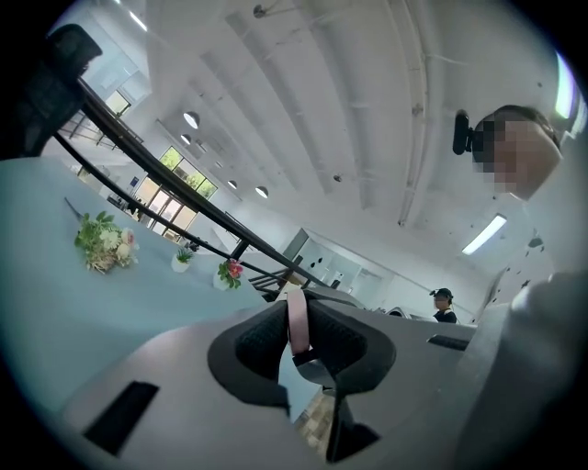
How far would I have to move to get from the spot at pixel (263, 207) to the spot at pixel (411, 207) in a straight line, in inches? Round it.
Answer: 224 inches
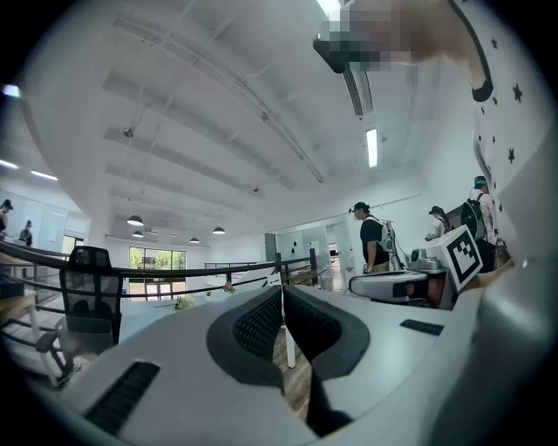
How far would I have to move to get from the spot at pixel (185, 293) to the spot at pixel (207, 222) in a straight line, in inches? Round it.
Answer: 256 inches
